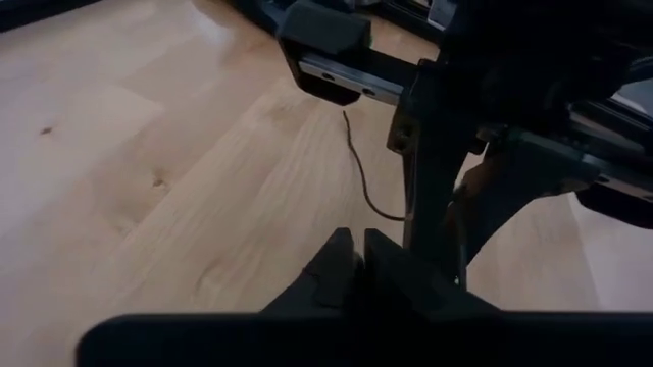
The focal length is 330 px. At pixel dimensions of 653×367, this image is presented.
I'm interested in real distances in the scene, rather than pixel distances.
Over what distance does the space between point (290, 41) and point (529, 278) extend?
23.6 centimetres

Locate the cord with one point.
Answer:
[360,172]

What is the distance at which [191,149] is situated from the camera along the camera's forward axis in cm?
22.0

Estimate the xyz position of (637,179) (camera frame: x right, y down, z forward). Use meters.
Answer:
(0.124, -0.003, 0.131)

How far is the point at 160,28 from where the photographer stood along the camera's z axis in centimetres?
29.8

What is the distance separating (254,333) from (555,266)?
11.72 inches

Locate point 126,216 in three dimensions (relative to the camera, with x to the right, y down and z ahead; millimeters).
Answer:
(-109, 16, 177)

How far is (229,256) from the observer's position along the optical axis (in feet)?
0.593

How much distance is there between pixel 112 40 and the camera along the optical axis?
0.874 ft

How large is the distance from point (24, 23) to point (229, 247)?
24.0cm

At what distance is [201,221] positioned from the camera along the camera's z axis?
0.189m

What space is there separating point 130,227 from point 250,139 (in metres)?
0.101

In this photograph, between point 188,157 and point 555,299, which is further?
point 555,299

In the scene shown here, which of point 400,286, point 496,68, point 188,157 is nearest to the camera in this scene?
point 400,286

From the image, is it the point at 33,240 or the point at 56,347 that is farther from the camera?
the point at 33,240

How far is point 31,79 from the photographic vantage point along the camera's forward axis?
21.6cm

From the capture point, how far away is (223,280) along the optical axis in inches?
6.76

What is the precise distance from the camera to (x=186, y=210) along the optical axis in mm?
190
